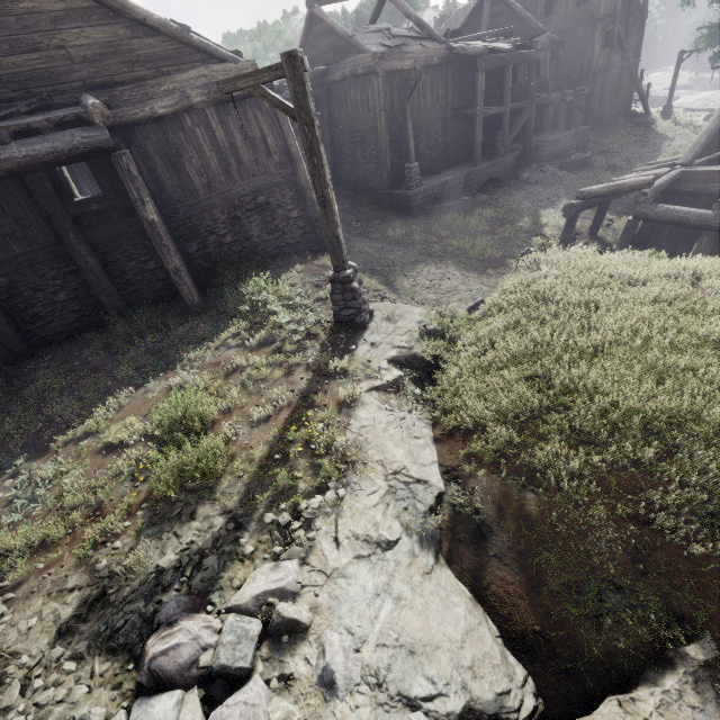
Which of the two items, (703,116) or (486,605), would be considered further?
(703,116)

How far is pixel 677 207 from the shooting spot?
38.8 feet

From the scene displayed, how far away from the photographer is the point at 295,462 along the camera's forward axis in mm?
5164

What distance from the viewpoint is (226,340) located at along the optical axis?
8.50 metres

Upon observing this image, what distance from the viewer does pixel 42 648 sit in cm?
374

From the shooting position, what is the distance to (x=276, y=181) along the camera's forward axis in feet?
38.9

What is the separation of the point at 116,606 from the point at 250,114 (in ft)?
40.0

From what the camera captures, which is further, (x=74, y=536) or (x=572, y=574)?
(x=74, y=536)

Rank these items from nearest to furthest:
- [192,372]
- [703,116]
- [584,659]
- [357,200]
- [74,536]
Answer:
[584,659], [74,536], [192,372], [357,200], [703,116]

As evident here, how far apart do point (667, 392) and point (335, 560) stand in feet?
14.5

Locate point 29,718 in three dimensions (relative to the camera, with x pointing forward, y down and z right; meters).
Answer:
(3.25, 3.24, -2.98)

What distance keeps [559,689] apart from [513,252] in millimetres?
15351

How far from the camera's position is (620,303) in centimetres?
578

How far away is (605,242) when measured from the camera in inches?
623

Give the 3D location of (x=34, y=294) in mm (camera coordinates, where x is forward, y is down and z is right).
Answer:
(9812, -1794, -8877)

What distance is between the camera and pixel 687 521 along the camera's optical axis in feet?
11.8

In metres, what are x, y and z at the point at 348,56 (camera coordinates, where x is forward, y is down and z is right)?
(18.78, -15.82, -0.62)

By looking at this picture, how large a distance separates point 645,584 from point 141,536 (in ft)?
18.6

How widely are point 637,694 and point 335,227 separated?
7.22 metres

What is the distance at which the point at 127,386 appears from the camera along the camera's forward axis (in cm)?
749

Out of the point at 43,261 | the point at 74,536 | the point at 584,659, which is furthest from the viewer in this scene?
the point at 43,261

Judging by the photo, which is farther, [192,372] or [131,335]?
[131,335]

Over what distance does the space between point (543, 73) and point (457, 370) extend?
28794 millimetres
